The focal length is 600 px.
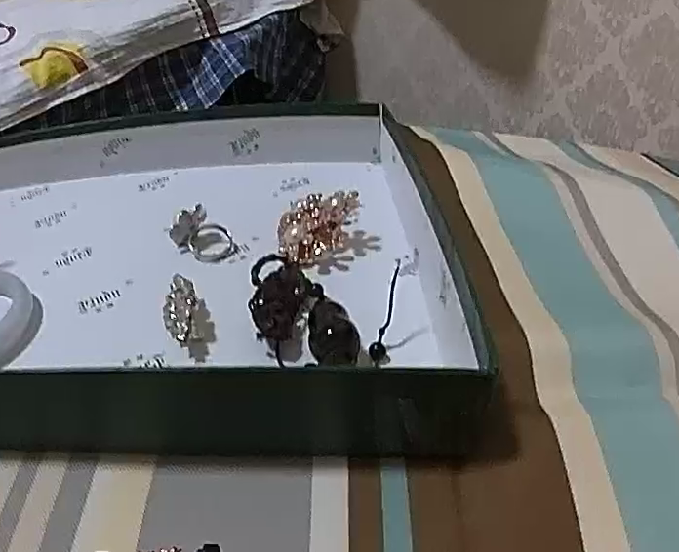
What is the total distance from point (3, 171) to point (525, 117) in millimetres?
706

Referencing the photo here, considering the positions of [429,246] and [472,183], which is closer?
[429,246]

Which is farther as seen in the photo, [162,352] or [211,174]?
[211,174]

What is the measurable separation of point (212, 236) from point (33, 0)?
872 mm

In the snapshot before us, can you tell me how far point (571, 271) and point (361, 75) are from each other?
2.610 ft

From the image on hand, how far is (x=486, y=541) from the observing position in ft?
0.480

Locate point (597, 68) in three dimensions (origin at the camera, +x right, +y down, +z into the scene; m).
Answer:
(0.354, -0.284, 0.707)

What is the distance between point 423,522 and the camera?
15.1cm

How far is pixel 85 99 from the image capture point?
2.352ft

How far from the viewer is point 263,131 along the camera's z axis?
1.064 ft

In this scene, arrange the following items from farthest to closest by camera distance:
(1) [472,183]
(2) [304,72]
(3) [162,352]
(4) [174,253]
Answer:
(2) [304,72]
(1) [472,183]
(4) [174,253]
(3) [162,352]

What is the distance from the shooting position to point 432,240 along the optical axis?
0.747 feet

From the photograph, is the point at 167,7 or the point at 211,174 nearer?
the point at 211,174

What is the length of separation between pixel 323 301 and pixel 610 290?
5.38 inches

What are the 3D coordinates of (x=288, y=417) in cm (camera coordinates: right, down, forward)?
(-1.3, 3.8, 15.6)

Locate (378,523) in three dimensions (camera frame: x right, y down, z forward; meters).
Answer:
(0.012, 0.064, 0.150)

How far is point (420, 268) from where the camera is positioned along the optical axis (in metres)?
0.244

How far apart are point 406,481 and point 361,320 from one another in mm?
71

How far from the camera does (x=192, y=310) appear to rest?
0.697 feet

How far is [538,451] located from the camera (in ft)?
0.567

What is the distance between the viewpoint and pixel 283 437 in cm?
16.0

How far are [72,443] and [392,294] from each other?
5.17 inches

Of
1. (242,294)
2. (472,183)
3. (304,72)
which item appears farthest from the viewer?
(304,72)
